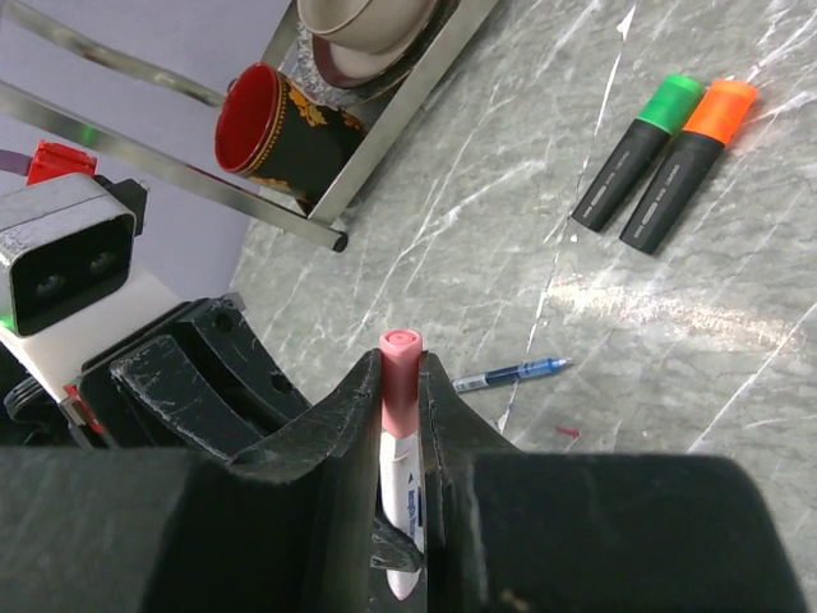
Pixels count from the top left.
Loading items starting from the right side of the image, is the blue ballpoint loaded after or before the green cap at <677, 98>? after
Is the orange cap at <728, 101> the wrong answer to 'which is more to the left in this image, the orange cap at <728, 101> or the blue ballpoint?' yes
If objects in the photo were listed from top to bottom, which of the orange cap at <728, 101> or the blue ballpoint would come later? the blue ballpoint
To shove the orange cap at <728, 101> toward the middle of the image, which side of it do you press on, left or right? right
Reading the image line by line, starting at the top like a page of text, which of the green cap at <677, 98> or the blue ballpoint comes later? the blue ballpoint
